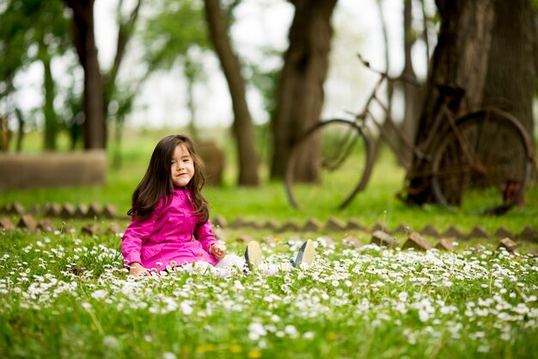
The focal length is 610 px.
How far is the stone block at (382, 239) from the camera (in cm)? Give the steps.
Opposite edges: (371, 235), (397, 244)
Physical span ≈ 24.2 cm
Span in the image = sqrt((397 - 371)^2 + (244 - 235)^2) = 28 px
Depth = focal length * physical span / span in the image = 610 * 24.2 / 28 = 527.2 cm
